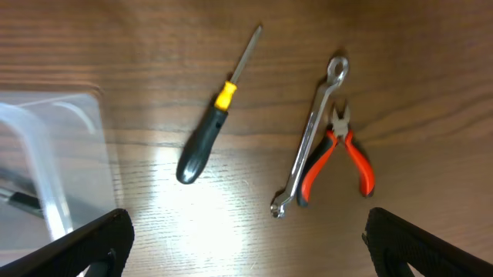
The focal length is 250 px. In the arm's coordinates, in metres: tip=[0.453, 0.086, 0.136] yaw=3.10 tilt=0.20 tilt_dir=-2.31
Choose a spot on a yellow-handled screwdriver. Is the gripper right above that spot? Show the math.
Yellow-handled screwdriver: at (194, 158)
Spot straight below the gripper: (225, 132)
Gap right in the image ≈ -0.028 m
Gap up in the image ≈ -0.018 m
Image right, in the arm's axes = (cos(yaw), sin(yaw)) = (cos(3.10), sin(3.10)) = (-0.999, 0.042)
Image up, in the arm's axes = (-sin(yaw), cos(yaw)) = (-0.042, -0.999)
Move = gap right · image right + gap up · image up = -0.028 · (-0.999, 0.042) + (-0.018) · (-0.042, -0.999) = (0.029, 0.017) m
Goal = tip + move = (0.453, 0.086) + (0.029, 0.017) = (0.482, 0.103) m
Length of the move = √(0.029² + 0.017²) = 0.034 m
Lined up (within 0.02 m)? 0.034 ≥ 0.02, so no
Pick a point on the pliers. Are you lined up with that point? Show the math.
Pliers: at (340, 131)
Spot straight below the gripper: (225, 132)
Gap right in the image ≈ 0.107 m
Gap up in the image ≈ 0.000 m
Image right, in the arm's axes = (cos(yaw), sin(yaw)) = (cos(3.10), sin(3.10)) = (-0.999, 0.042)
Image up, in the arm's axes = (-sin(yaw), cos(yaw)) = (-0.042, -0.999)
Move = gap right · image right + gap up · image up = 0.107 · (-0.999, 0.042) + 0.000 · (-0.042, -0.999) = (-0.107, 0.004) m
Goal = tip + move = (0.453, 0.086) + (-0.107, 0.004) = (0.346, 0.090) m
Length of the move = √((-0.107)² + 0.004²) = 0.107 m
Lined up (within 0.02 m)? 0.107 ≥ 0.02, so no
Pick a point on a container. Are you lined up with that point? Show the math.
Container: at (54, 151)
Spot straight below the gripper: (225, 132)
Gap right in the image ≈ -0.153 m
Gap up in the image ≈ -0.014 m
Image right, in the arm's axes = (cos(yaw), sin(yaw)) = (cos(3.10), sin(3.10)) = (-0.999, 0.042)
Image up, in the arm's axes = (-sin(yaw), cos(yaw)) = (-0.042, -0.999)
Move = gap right · image right + gap up · image up = -0.153 · (-0.999, 0.042) + (-0.014) · (-0.042, -0.999) = (0.153, 0.008) m
Goal = tip + move = (0.453, 0.086) + (0.153, 0.008) = (0.606, 0.094) m
Length of the move = √(0.153² + 0.008²) = 0.153 m
Lined up (within 0.02 m)? 0.153 ≥ 0.02, so no
